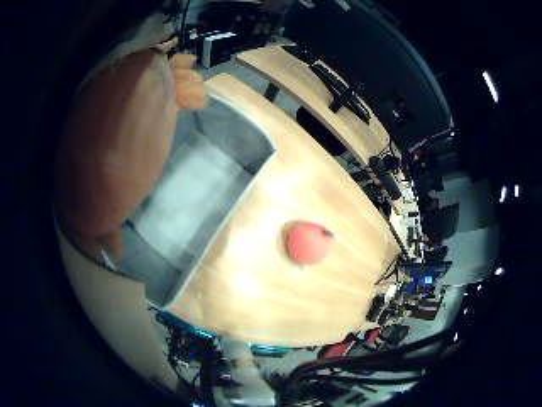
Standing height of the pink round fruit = 0.092 m
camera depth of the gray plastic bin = 0.317 m
